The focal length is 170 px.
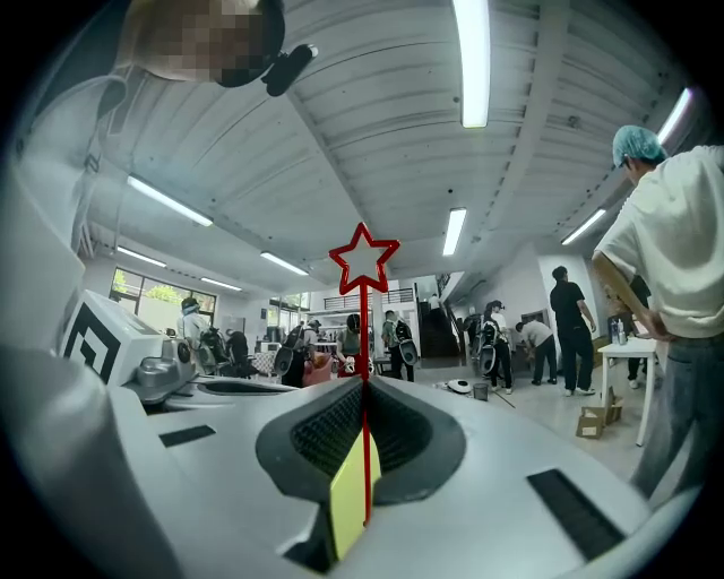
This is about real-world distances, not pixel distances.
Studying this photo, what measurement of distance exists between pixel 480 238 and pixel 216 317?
7759 mm

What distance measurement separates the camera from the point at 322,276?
5.079 m

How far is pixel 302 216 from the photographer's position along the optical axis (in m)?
2.563

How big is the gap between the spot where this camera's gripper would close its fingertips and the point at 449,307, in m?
8.434

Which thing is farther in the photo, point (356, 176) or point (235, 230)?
point (235, 230)

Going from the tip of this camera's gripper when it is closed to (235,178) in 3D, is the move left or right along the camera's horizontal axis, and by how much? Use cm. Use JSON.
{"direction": "left", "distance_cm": 164.3}

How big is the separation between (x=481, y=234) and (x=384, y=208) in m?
2.053

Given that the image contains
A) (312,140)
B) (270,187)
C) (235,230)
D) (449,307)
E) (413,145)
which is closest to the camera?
(312,140)

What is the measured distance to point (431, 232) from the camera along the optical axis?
3.159 meters

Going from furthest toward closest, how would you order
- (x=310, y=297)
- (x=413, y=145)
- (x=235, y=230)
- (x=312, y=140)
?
(x=310, y=297) > (x=235, y=230) > (x=413, y=145) > (x=312, y=140)

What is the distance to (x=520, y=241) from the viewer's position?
3234 millimetres

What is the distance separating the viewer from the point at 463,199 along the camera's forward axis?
2244mm

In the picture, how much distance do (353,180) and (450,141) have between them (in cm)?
124.3

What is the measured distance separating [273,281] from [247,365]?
8.733ft

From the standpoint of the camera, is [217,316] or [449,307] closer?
[217,316]

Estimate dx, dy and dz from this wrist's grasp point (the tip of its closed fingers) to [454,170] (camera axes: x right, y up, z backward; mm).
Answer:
(1140, 1581, -1650)

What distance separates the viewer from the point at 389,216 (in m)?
2.709

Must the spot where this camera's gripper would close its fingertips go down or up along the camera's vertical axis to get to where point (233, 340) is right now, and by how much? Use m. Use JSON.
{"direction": "down", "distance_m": 1.050}

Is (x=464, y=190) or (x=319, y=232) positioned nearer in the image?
(x=464, y=190)

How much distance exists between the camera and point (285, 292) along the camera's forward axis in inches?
218.72

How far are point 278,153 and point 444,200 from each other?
232.5 cm

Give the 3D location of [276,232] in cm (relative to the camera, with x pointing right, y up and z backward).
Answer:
(-164.0, 108.5, -288.7)

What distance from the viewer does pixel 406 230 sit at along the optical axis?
3.085m

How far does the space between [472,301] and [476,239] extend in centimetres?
494.6

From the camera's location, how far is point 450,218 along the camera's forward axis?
2060 mm

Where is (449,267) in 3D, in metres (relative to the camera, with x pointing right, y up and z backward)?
(2.326, 0.635, -4.379)

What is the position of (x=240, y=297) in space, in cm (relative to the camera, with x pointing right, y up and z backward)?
(-465.5, -27.8, -557.8)
